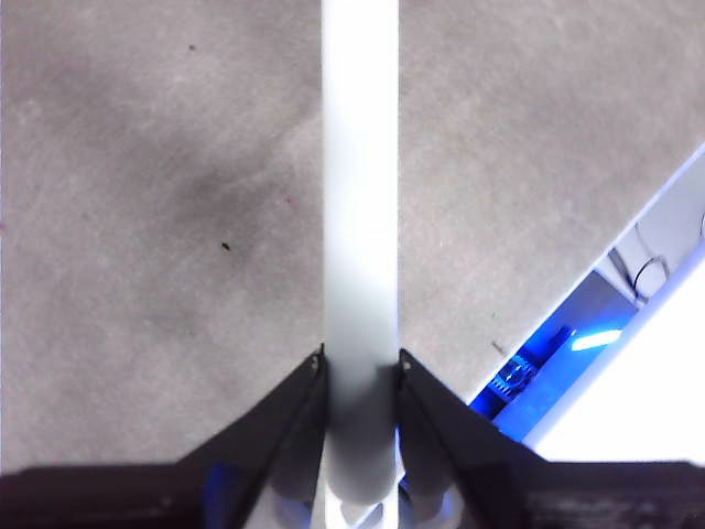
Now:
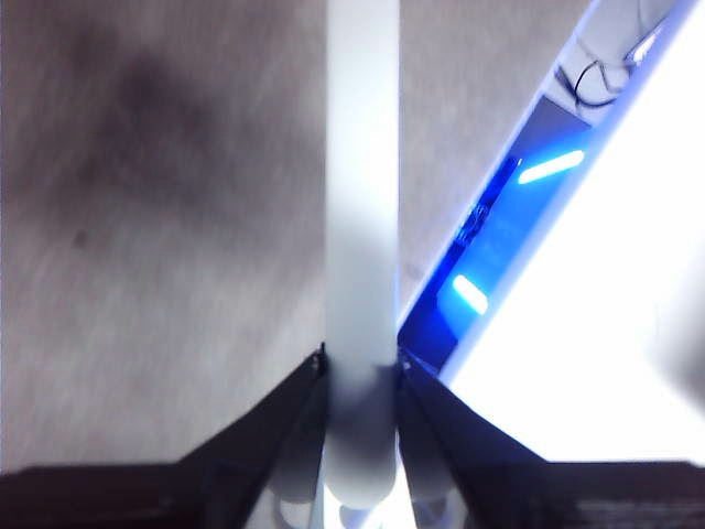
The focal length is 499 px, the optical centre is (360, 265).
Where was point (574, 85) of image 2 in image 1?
[632, 277]
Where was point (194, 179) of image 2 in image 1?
hidden
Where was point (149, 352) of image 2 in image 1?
[245, 356]
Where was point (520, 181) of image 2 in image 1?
[572, 348]
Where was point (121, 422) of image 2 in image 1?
[199, 416]
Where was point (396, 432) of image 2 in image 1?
moved
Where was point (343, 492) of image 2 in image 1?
moved
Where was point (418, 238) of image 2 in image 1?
[507, 316]
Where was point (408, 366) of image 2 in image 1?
on the gripper
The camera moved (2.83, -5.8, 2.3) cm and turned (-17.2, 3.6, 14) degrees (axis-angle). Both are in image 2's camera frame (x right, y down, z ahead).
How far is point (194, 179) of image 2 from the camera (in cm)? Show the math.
In image 1: hidden, so can't triangulate
Depth by eye ≈ 23.4 cm
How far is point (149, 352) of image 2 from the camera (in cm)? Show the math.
In image 1: (245, 356)
Lens distortion: small
With the camera's turn undone = (245, 356) rotated by (17.2, -3.6, -14) degrees = (221, 236)
Disparity in y = 236 - 352 = -116 px
Pixels from centre = 236 - 265 = -29 px
Depth = (focal length · move down - pixels from centre · move ahead) / disparity = (499 · (-5.8) - (-29) · 2.3) / (-116) = (-2894.2 - (-66.7)) / (-116) = -2827.5 / (-116) = 24.4 cm
